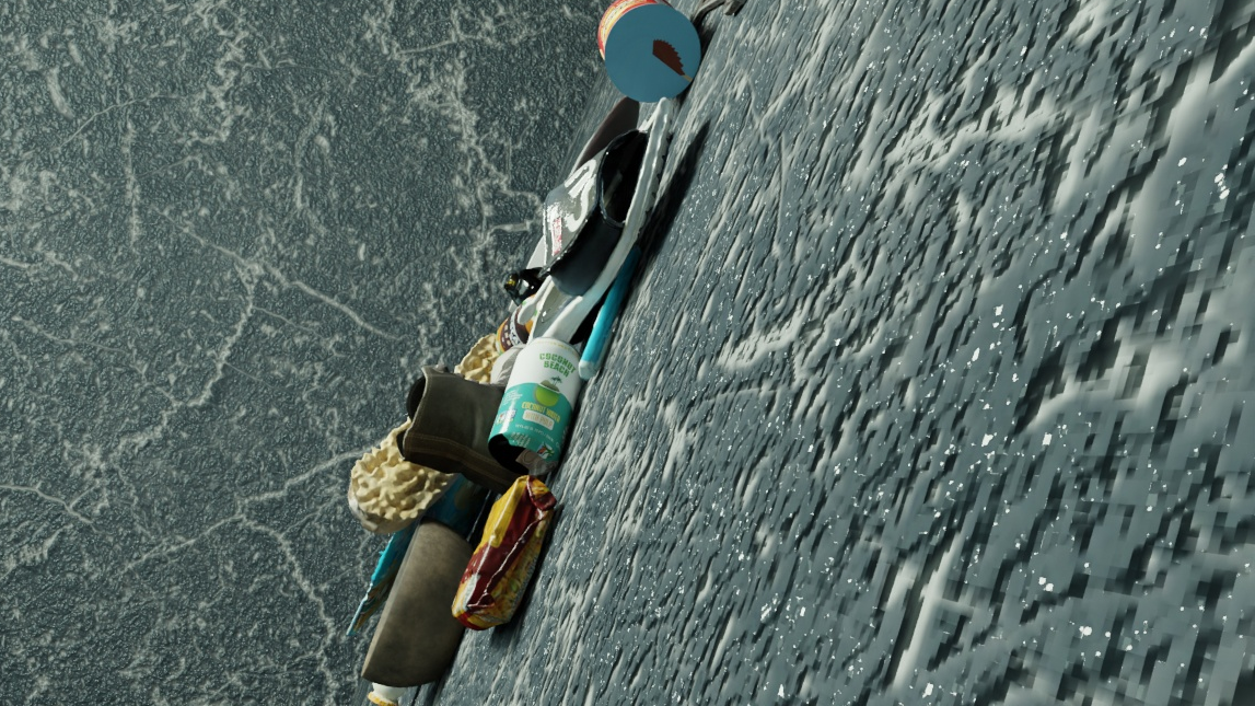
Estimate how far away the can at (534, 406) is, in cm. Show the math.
Edges: (556, 339), (517, 473)
Actual span parallel to the image plane: about 10.7 cm
Span in pixels = sqrt((556 - 517)^2 + (473 - 339)^2) = 140 px
Focal length: about 1000 px
Distance from the camera = focal length * actual span / span in pixels = 1000 * 10.7 / 140 = 76.4 cm
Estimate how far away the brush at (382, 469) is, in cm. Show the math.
Edges: (503, 350), (348, 506)
Actual span parallel to the image plane: about 22.7 cm
Span in pixels = sqrt((503 - 348)^2 + (506 - 350)^2) = 220 px
Distance from the camera = focal length * actual span / span in pixels = 1000 * 22.7 / 220 = 103.2 cm
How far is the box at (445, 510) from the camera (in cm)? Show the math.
Edges: (352, 617), (488, 493)
Actual span parallel to the image plane: about 20.6 cm
Span in pixels = sqrt((488 - 352)^2 + (617 - 493)^2) = 184 px
Distance from the camera = focal length * actual span / span in pixels = 1000 * 20.6 / 184 = 112.0 cm
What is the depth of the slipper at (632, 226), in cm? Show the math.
Edges: (670, 99), (529, 343)
Actual span parallel to the image plane: about 21.5 cm
Span in pixels = sqrt((670 - 529)^2 + (343 - 99)^2) = 282 px
Distance from the camera = focal length * actual span / span in pixels = 1000 * 21.5 / 282 = 76.2 cm
